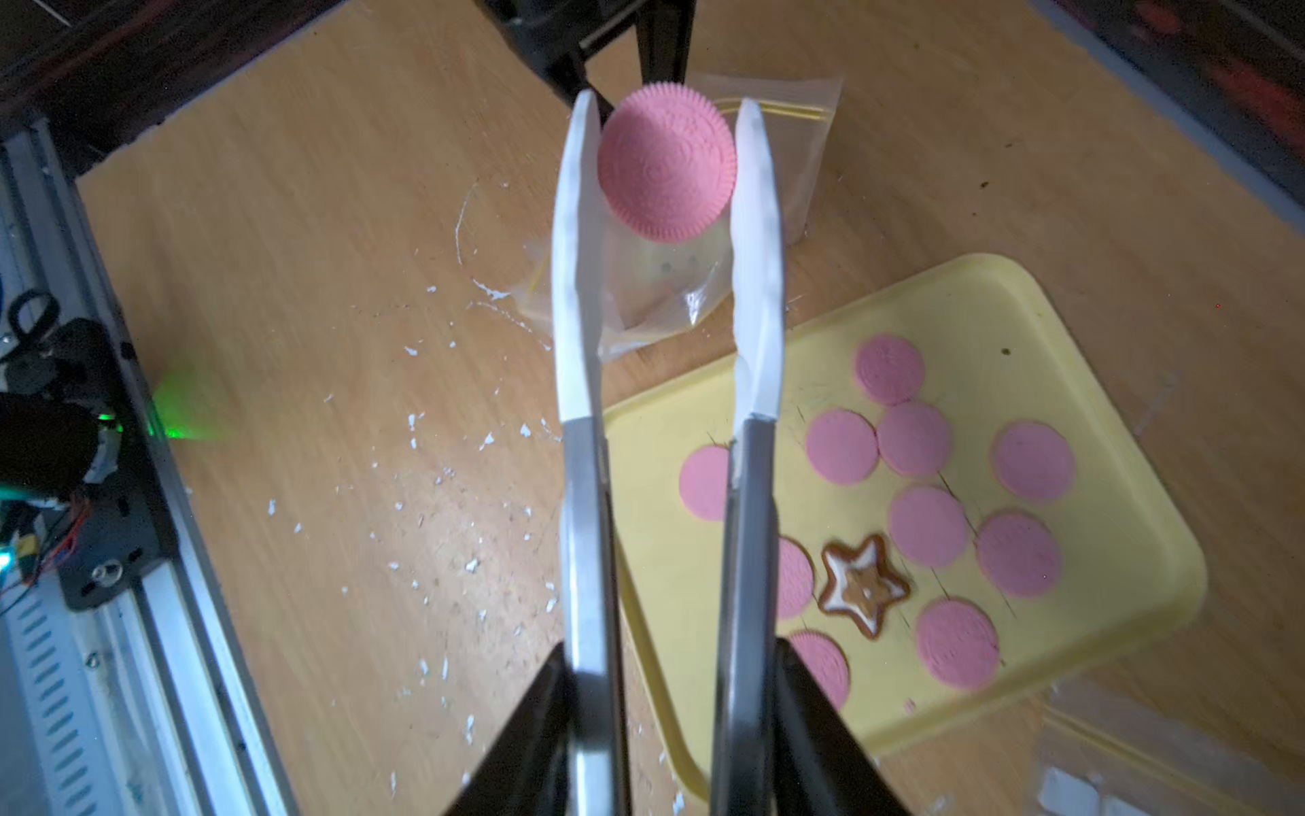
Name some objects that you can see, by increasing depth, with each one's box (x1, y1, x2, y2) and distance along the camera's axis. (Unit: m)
- clear plastic bag: [1024, 679, 1305, 816]; 0.235 m
- brown star cookie: [818, 534, 911, 640]; 0.263 m
- yellow tray: [606, 255, 1206, 798]; 0.286 m

